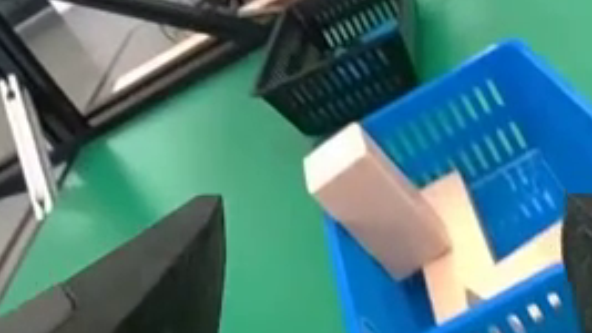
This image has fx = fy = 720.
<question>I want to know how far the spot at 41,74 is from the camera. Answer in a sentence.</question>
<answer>From the viewpoint of this photo, the spot at 41,74 is 70.7 cm away.</answer>
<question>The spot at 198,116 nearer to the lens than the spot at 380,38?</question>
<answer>No</answer>
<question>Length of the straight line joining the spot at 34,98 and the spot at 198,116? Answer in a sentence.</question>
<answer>As the crow flies, the spot at 34,98 to the spot at 198,116 is 19.3 cm.</answer>
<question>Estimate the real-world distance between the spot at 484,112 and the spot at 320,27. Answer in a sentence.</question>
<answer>The straight-line distance between the spot at 484,112 and the spot at 320,27 is 25.9 cm.</answer>
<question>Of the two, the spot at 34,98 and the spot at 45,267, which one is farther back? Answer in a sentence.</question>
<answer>Of the spot at 34,98 and the spot at 45,267, the camera is farther from the spot at 34,98.</answer>
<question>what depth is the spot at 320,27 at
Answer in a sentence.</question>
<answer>The spot at 320,27 sits 56.6 cm from the camera.</answer>
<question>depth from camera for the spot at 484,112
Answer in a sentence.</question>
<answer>The spot at 484,112 appears at a camera distance of 33.1 cm.</answer>
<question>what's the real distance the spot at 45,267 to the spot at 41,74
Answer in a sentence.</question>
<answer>distance from the spot at 45,267 to the spot at 41,74 is roughly 23.2 cm</answer>
